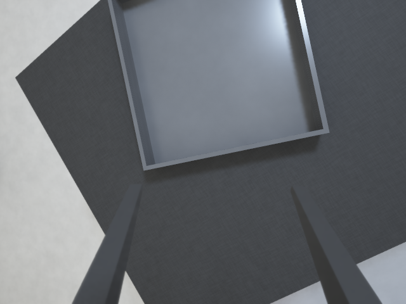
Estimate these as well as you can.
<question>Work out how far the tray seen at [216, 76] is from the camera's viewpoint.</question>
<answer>35.6 centimeters</answer>
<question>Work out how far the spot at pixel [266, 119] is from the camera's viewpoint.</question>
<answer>34.5 centimeters</answer>
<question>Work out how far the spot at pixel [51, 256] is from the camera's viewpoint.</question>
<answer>130.5 centimeters</answer>
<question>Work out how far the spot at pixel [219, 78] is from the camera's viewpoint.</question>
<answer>35.5 centimeters</answer>
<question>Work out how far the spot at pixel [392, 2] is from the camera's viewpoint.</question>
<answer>31.4 centimeters</answer>
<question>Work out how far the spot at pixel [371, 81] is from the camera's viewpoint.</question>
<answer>32.2 centimeters</answer>
